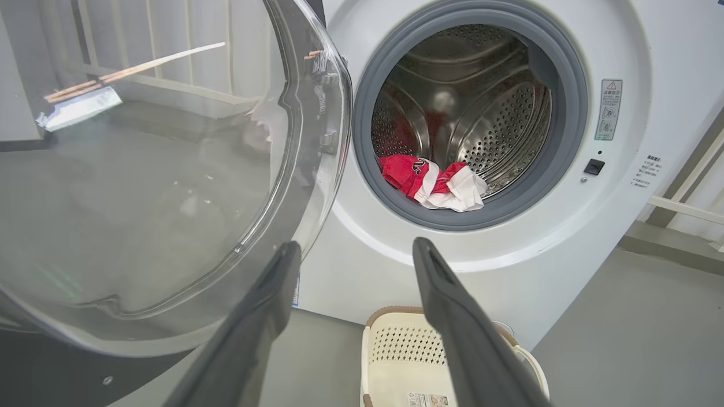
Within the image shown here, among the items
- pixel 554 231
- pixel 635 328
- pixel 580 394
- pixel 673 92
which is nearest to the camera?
pixel 673 92

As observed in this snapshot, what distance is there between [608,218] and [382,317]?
381 mm

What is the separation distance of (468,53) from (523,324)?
53.8cm

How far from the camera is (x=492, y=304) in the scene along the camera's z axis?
20.11 inches

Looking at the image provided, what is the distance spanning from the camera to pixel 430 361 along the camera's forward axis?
0.556 m

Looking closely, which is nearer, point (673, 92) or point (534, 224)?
point (673, 92)

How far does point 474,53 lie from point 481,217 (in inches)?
13.37

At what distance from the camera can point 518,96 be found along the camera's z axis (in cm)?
59.5

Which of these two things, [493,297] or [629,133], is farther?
[493,297]

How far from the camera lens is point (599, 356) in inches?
24.95

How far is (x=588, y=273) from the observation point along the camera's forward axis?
44.4cm

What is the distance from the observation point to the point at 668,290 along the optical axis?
0.886 m

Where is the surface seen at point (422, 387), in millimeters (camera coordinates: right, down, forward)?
(112, 343, 522)

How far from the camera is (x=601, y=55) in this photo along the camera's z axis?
0.313 meters

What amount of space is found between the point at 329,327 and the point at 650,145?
2.024 feet

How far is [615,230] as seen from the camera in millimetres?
401

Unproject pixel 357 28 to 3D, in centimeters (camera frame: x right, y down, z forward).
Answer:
(-0.5, -21.3, 33.6)

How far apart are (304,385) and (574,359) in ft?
1.955

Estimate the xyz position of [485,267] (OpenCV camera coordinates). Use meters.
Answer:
(0.208, 0.108, 0.475)

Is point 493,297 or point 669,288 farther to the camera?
point 669,288

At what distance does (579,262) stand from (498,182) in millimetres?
178

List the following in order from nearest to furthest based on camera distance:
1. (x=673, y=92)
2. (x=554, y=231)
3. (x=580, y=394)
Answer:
(x=673, y=92), (x=554, y=231), (x=580, y=394)

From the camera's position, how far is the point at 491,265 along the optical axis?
0.472 metres
